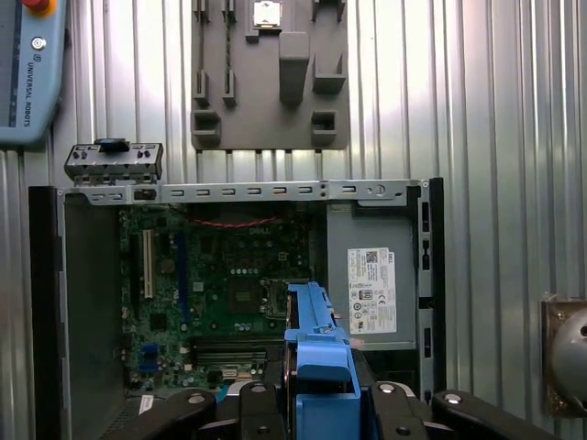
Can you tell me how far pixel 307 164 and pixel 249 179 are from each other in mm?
80

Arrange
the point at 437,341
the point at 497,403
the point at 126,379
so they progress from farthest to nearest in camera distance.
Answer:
the point at 497,403 > the point at 126,379 > the point at 437,341

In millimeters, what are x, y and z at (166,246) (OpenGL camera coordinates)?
(-162, -27, -462)

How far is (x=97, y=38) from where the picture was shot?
0.482 meters

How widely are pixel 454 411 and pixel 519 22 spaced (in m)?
0.580

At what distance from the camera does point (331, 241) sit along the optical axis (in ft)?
1.079

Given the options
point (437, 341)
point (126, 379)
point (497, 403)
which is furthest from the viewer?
point (497, 403)

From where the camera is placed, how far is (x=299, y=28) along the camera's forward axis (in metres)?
0.477

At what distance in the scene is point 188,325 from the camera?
46.6 centimetres

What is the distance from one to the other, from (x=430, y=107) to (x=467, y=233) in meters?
0.179

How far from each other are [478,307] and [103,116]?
0.571 meters

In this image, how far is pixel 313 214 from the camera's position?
1.522ft

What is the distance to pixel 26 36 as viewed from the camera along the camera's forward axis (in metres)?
0.444

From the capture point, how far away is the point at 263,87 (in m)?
0.478

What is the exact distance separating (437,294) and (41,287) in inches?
13.53

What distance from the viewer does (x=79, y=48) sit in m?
0.482

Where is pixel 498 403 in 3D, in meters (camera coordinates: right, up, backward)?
(0.283, -0.247, -0.495)

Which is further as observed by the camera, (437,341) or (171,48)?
(171,48)

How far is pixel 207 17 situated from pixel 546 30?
46.2 cm

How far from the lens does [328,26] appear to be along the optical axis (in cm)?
48.1

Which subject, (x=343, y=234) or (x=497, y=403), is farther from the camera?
(x=497, y=403)

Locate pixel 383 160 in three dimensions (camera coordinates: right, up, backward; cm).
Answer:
(12.2, 8.7, -49.1)

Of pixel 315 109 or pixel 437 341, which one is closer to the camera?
pixel 437 341
